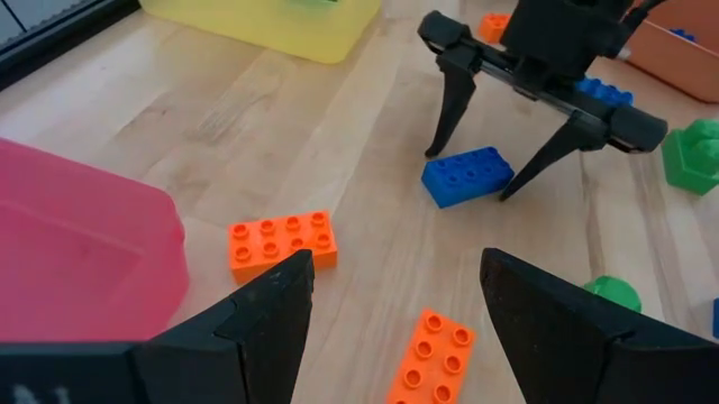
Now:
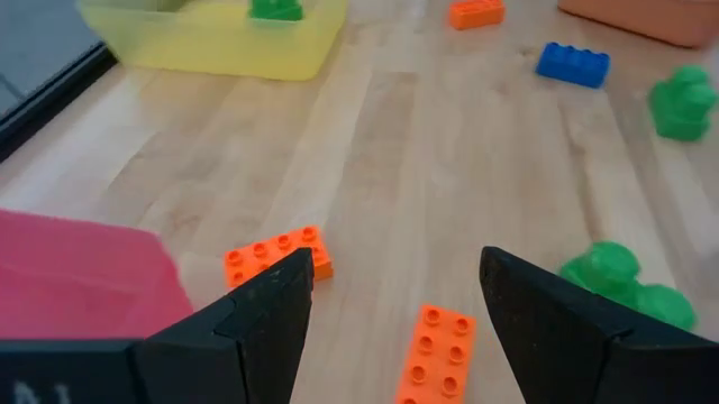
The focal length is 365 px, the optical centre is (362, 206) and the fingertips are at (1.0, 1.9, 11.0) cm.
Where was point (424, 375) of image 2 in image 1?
[419, 380]
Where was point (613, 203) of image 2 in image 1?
[618, 240]
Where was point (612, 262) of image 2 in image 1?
[613, 295]
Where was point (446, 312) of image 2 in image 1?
[447, 321]
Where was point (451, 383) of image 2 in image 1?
[444, 392]
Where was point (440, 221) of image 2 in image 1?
[449, 229]
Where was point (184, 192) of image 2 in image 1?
[193, 155]
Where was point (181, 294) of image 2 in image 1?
[182, 261]
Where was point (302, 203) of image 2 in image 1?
[314, 187]
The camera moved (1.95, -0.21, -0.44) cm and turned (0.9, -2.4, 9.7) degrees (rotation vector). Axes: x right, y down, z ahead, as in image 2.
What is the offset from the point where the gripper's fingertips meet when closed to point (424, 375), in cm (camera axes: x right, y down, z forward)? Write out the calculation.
In image 1: (419, 380)
Lens distortion: small
With the camera's turn undone = (419, 380) rotated by (-0.9, 2.4, -9.7) degrees = (465, 375)
Parallax in x = 465 - 424 = 41 px
Pixels from centre = 465 - 362 = 103 px
Depth = (focal length × move right - pixels from centre × move ahead) / parallax = (365 × 1.95 - 103 × (-0.44)) / 41 = (711.75 - (-45.32)) / 41 = 757.07 / 41 = 18.5 cm
Right of the camera = (x - centre x) × depth / focal length = (424 - 362) × 18.5 / 365 = 3.1 cm
Down from the camera = (y - centre y) × depth / focal length = (375 - 206) × 18.5 / 365 = 8.6 cm
Offset = (right, down, depth) - fingertips = (3.1, 8.6, 18.5) - (1.0, 1.9, 11.0) = (2.1, 6.7, 7.5) cm
If I closed now, would that point be between the fingertips? no
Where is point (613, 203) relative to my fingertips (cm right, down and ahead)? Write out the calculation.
In image 1: (618, 240)
Lens distortion: small
With the camera's turn undone = (618, 240) rotated by (-0.9, 2.4, -9.7) degrees = (644, 201)
Parallax in x = 644 - 613 = 31 px
Pixels from centre = 644 - 362 = 282 px
Depth = (focal length × move right - pixels from centre × move ahead) / parallax = (365 × 1.95 - 282 × (-0.44)) / 31 = (711.75 - (-124.08)) / 31 = 835.83 / 31 = 27.0 cm
Right of the camera ≈ 18.8 cm
Down from the camera ≈ -0.2 cm
Offset = (right, down, depth) - fingertips = (18.8, -0.2, 27.0) - (1.0, 1.9, 11.0) = (17.8, -2.1, 16.0) cm
If I closed now, would that point be between the fingertips? no
